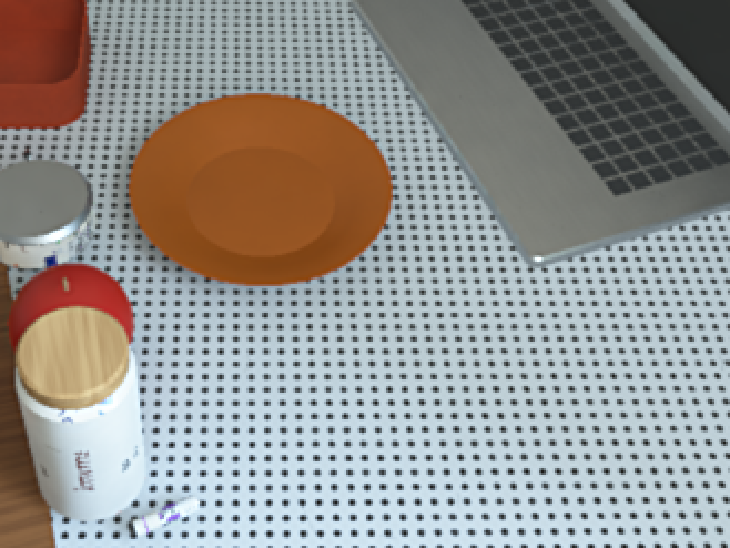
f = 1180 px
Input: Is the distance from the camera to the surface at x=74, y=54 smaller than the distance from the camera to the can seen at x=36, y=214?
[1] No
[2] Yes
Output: 1
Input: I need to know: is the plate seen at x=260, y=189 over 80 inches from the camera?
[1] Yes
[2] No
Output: 2
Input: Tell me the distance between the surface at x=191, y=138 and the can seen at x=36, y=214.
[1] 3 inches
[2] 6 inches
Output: 2
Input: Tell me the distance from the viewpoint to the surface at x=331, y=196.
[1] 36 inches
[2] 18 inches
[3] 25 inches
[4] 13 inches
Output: 1
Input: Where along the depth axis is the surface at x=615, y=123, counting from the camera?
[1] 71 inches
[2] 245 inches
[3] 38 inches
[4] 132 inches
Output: 3
